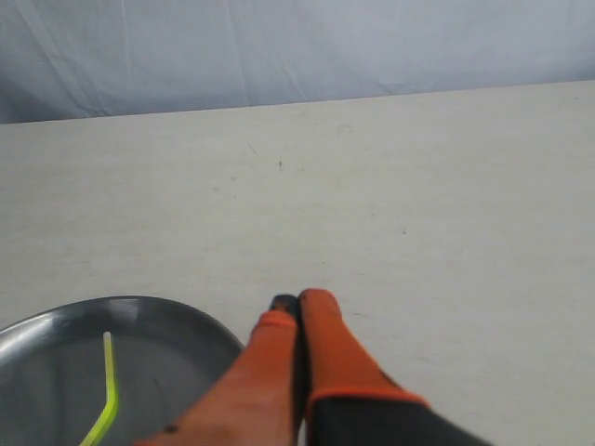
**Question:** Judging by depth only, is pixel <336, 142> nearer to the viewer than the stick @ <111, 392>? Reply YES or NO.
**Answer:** NO

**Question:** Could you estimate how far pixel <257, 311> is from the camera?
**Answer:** 35.1 centimetres

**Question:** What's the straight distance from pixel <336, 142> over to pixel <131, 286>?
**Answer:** 28.4 centimetres

